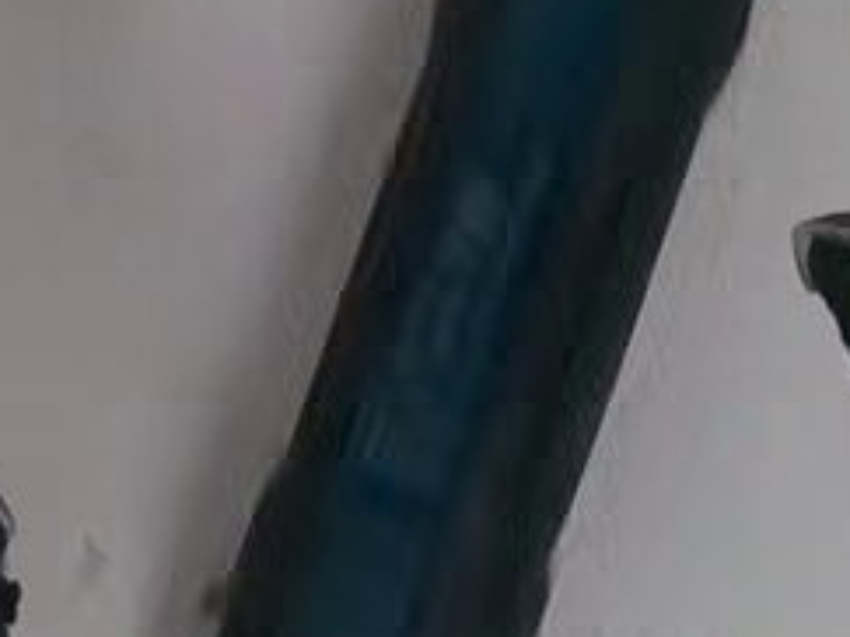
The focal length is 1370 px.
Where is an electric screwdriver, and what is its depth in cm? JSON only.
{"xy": [390, 582], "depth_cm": 14.5}
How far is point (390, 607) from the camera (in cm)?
14.5
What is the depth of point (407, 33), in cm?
17.2
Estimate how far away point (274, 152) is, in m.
0.172
